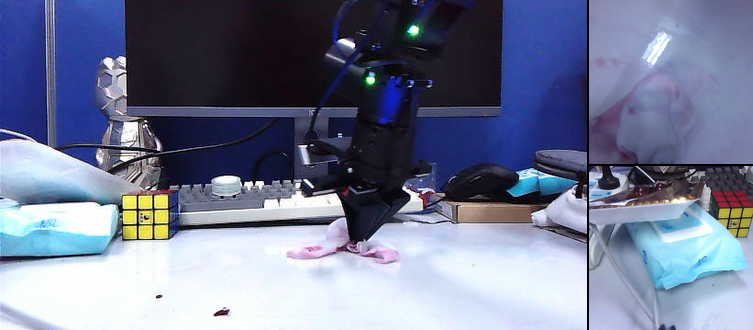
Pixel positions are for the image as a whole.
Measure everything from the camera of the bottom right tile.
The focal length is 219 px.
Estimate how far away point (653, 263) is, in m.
0.242
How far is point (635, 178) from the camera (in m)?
0.511
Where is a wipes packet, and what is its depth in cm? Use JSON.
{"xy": [692, 250], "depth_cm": 25.0}
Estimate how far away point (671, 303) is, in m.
0.248
